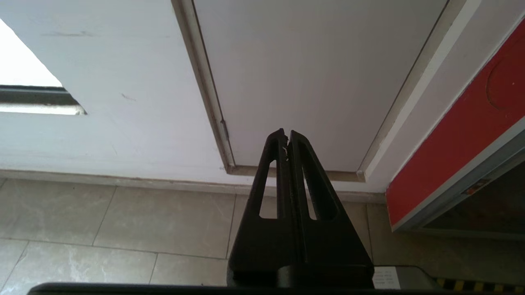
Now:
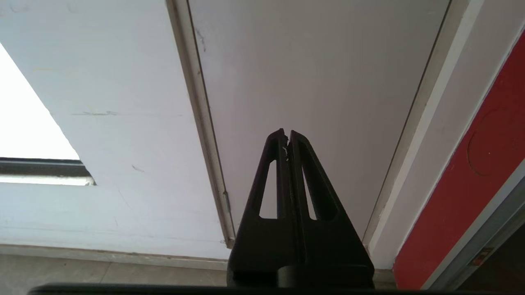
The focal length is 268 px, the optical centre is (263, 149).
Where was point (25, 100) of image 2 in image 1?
out of view
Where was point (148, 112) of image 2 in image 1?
[129, 32]
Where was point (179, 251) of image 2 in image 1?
[181, 177]
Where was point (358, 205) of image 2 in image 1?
[359, 134]
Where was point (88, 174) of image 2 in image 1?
[76, 103]
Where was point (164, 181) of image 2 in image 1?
[157, 110]
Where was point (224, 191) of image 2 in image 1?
[222, 120]
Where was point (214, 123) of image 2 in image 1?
[207, 45]
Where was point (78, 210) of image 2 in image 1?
[74, 139]
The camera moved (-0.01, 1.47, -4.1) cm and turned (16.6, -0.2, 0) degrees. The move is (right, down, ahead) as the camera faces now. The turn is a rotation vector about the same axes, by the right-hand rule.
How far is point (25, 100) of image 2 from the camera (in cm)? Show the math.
Same point in image 1: out of view, so can't triangulate
Depth by eye ≈ 75.5 cm
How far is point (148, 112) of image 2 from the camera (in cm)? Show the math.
Same point in image 1: (129, 32)
Lens distortion: small
Without the rotation = (129, 32) rotated by (-16.6, 0.2, 0) degrees = (140, 116)
Disparity in x = 140 - 148 = -8 px, too small to triangulate
Depth by eye ≈ 66.6 cm
